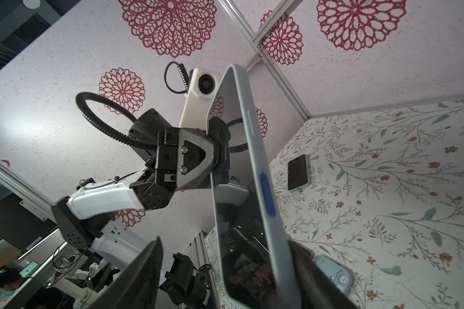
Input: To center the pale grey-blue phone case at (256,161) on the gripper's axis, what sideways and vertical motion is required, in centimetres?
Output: 2.0 cm to the right, then 3.9 cm up
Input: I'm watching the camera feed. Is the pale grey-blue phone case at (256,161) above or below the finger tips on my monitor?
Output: above
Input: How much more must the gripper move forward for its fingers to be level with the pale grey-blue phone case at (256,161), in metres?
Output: 0.022 m
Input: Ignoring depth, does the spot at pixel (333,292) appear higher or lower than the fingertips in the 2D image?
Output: lower
